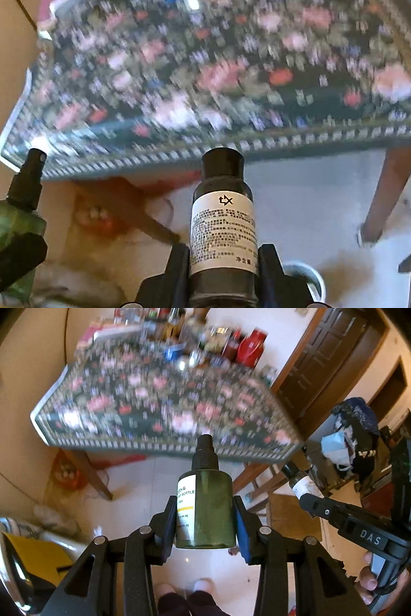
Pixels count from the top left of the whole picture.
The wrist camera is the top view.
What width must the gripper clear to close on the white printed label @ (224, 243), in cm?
It's about 2.5 centimetres across.
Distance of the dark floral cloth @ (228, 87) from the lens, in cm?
The dark floral cloth @ (228, 87) sits about 34.3 centimetres away.
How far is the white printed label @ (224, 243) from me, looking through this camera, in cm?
Looks like 11.0 centimetres.
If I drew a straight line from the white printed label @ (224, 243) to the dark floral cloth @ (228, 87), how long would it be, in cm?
The distance is about 26.8 centimetres.
